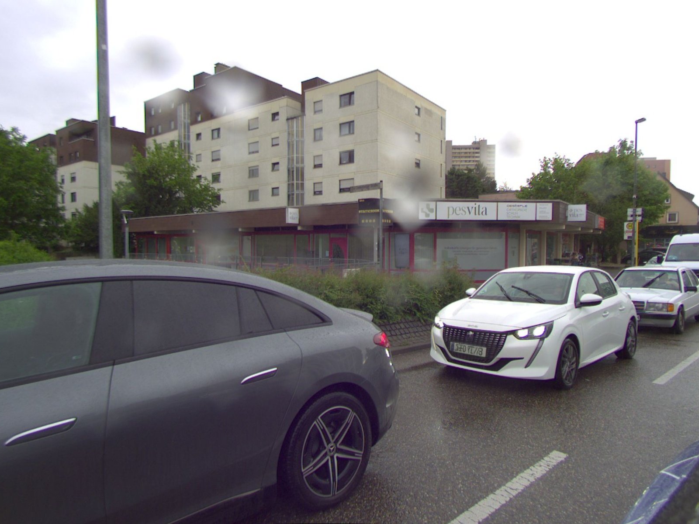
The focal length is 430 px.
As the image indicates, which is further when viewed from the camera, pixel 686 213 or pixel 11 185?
pixel 686 213

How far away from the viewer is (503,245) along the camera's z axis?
2250 centimetres

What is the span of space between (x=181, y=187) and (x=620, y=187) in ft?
134

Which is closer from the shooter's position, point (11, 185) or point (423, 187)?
point (11, 185)

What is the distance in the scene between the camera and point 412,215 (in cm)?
2044

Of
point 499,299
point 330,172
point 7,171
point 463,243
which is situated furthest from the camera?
point 330,172

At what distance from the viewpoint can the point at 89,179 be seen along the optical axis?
57.9 meters

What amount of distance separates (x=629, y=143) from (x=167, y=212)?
4798 cm

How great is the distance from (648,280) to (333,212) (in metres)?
14.6

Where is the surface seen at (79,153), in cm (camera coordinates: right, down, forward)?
(-3707, -1434, 5748)

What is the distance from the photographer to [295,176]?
150 feet

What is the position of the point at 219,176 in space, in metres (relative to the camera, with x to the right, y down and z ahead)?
(-13.89, -8.73, 45.28)

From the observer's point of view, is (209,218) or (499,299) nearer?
(499,299)

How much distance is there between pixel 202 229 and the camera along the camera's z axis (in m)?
31.0

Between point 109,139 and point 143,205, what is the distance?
3472 cm

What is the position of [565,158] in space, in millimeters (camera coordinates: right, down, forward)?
(22088, -10209, 45607)

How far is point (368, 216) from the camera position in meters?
16.8

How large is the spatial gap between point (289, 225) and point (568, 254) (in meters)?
21.4

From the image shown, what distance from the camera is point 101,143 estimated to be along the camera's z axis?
18.3ft

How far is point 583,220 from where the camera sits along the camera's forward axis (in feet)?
86.9

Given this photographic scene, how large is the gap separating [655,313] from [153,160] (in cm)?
3835

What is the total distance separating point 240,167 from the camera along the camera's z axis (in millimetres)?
51702

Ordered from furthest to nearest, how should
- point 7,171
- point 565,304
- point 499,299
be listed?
point 7,171
point 499,299
point 565,304
